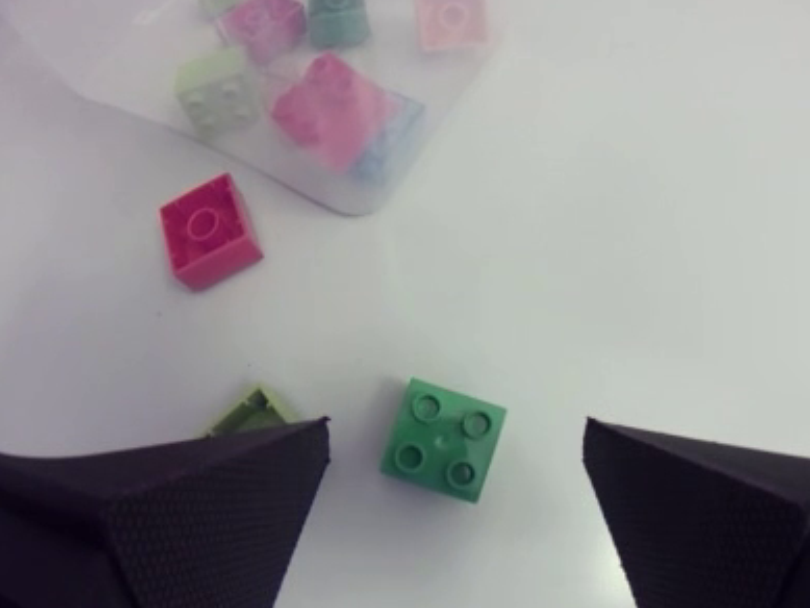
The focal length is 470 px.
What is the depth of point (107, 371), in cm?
15.4
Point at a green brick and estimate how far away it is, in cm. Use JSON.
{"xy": [446, 427], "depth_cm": 14.1}
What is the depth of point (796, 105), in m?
0.231
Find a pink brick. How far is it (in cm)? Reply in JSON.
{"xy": [205, 217], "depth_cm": 15.6}
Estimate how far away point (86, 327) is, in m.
0.158
